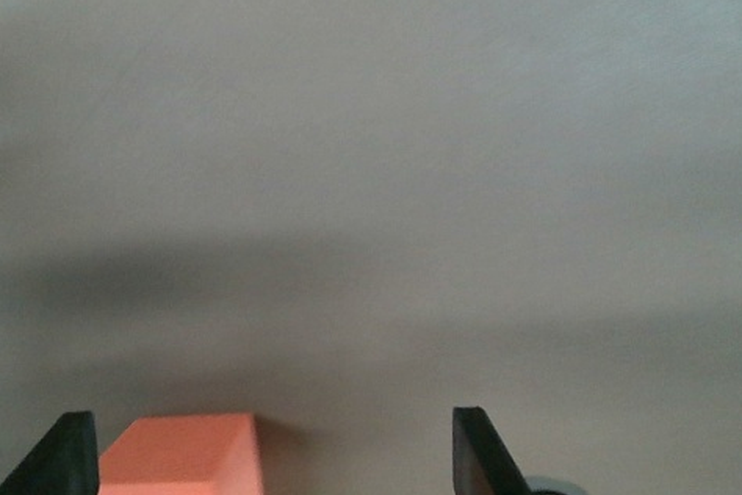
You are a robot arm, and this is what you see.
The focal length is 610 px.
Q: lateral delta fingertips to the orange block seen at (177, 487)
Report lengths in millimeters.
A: left: 41
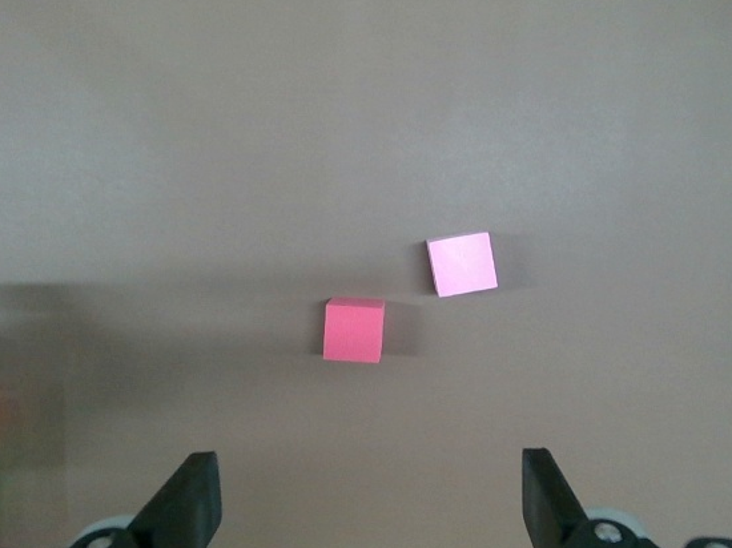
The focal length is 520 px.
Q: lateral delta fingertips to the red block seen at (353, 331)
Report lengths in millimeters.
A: left: 42
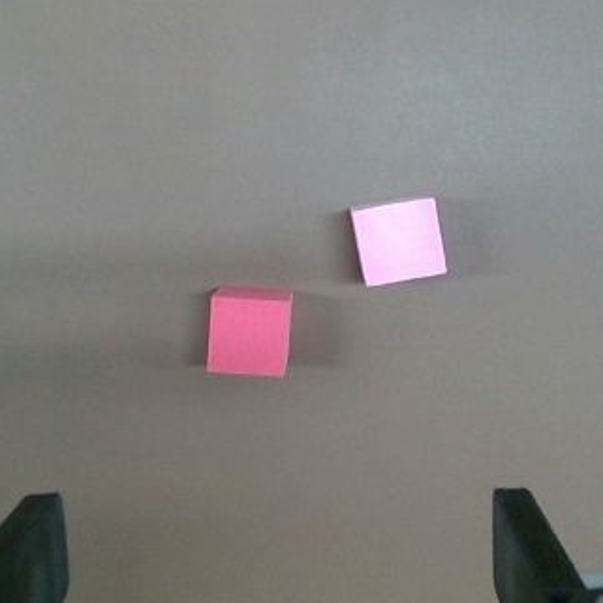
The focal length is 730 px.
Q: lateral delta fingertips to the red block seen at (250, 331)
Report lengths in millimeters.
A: left: 46
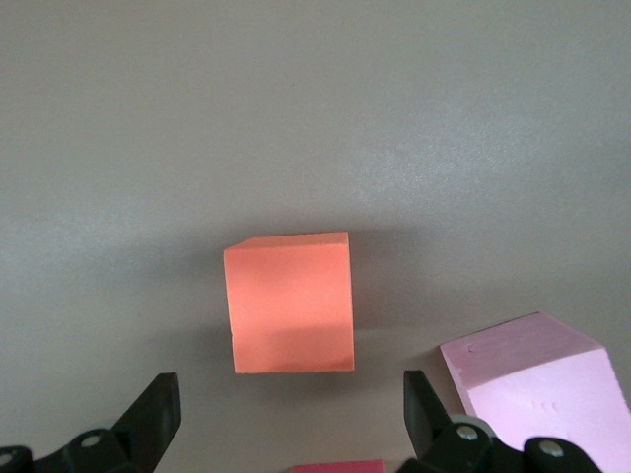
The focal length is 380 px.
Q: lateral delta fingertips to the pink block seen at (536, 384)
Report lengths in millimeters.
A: right: 110
